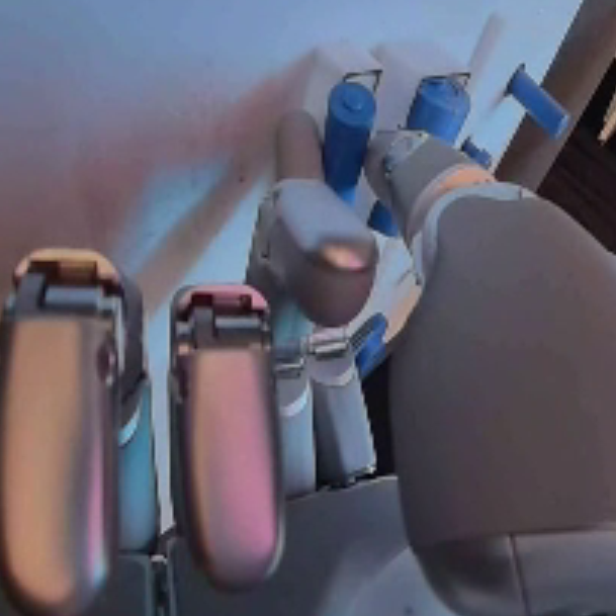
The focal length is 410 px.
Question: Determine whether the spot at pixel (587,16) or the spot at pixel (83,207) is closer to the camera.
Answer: spot at pixel (83,207)

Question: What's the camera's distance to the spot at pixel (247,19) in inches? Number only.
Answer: 3.7

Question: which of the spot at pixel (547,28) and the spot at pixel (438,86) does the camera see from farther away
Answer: spot at pixel (547,28)

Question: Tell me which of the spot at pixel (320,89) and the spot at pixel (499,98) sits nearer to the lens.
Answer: spot at pixel (320,89)

